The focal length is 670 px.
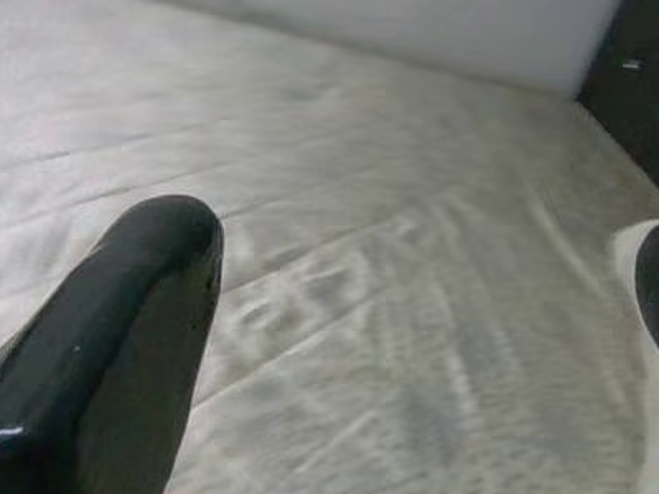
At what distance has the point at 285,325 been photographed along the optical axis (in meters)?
0.659

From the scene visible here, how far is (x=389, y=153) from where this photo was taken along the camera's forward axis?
1007 millimetres

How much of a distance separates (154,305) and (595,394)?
2.312 ft

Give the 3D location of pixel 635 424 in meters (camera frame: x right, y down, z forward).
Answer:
(0.313, 0.181, 0.676)

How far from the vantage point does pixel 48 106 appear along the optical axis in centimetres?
85.4

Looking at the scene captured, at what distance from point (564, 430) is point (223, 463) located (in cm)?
32.7

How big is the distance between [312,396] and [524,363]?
0.805 feet

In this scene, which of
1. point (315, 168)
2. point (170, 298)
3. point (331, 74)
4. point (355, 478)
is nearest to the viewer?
point (170, 298)

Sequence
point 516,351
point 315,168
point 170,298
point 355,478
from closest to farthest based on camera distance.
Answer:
1. point 170,298
2. point 355,478
3. point 516,351
4. point 315,168

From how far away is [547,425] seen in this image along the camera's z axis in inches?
25.26

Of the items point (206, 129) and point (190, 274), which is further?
point (206, 129)

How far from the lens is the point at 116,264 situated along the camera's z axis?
0.080 m

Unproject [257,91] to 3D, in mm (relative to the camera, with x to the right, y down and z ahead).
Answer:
(-110, -244, 1050)

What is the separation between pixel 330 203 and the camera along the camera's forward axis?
85.4 cm

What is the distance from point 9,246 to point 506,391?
0.489 metres

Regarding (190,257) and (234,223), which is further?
(234,223)

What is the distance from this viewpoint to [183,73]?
1029 mm

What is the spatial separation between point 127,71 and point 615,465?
805mm

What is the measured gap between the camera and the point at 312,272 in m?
0.735

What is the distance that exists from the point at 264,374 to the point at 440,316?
0.727ft

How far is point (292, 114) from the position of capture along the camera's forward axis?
102.0 cm

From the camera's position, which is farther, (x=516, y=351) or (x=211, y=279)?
(x=516, y=351)

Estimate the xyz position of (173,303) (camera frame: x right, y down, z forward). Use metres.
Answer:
(-0.018, 0.007, 0.082)
